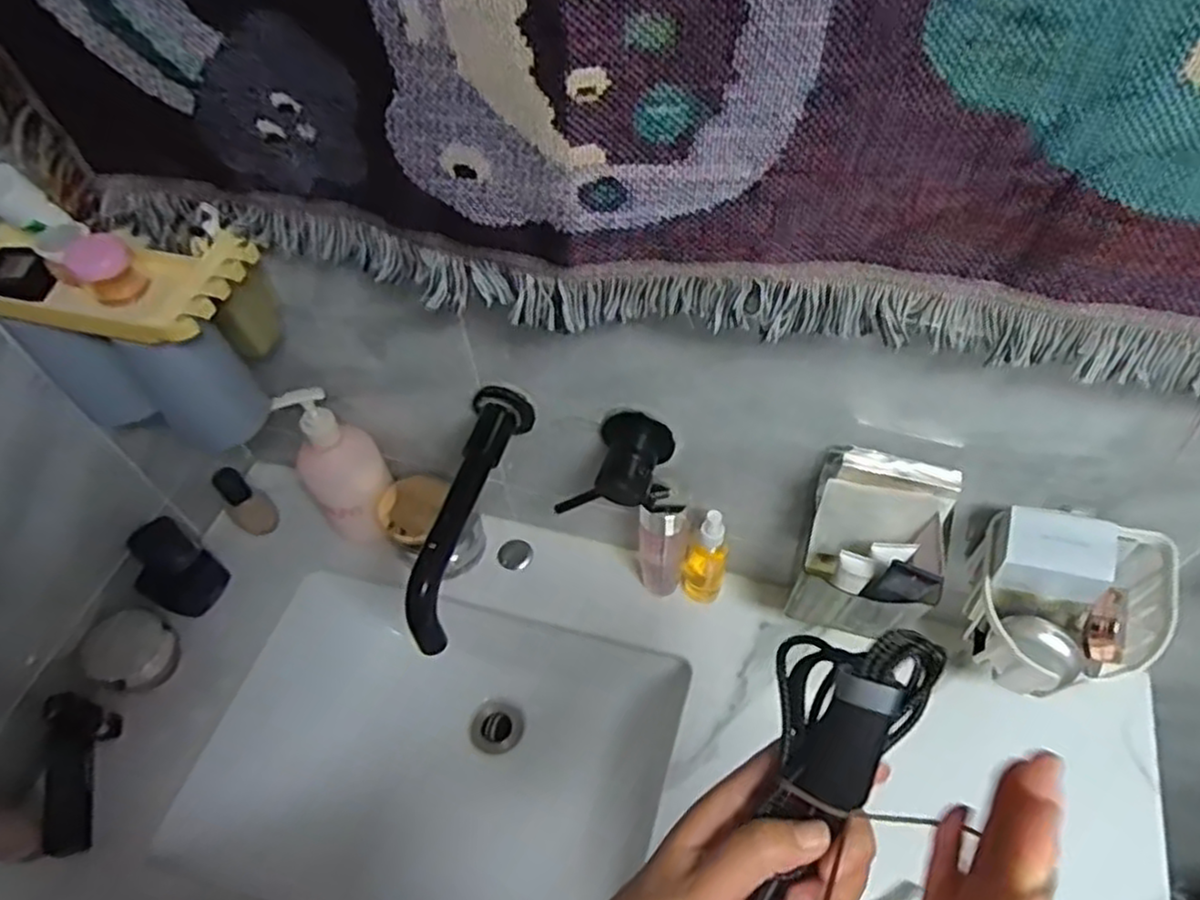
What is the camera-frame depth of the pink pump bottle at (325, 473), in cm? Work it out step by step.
Opposite edges: (298, 389), (379, 539)
Actual size across the view ~ 14.6 cm
Size in pixels = sqrt((379 - 298)**2 + (539 - 389)**2) = 170 px
Focal length ~ 720 px
Depth = focal length * actual size / size in pixels = 720 * 14.6 / 170 = 61.8 cm
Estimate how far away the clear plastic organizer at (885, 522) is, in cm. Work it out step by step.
Opposite edges: (900, 457), (856, 635)
Actual size across the view ~ 14.2 cm
Size in pixels = sqrt((900 - 856)**2 + (635 - 457)**2) = 183 px
Depth = focal length * actual size / size in pixels = 720 * 14.2 / 183 = 55.9 cm
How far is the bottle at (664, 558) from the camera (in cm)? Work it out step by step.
Opposite edges: (663, 512), (658, 596)
Actual size across the view ~ 7.8 cm
Size in pixels = sqrt((663 - 658)**2 + (596 - 512)**2) = 84 px
Depth = focal length * actual size / size in pixels = 720 * 7.8 / 84 = 66.9 cm
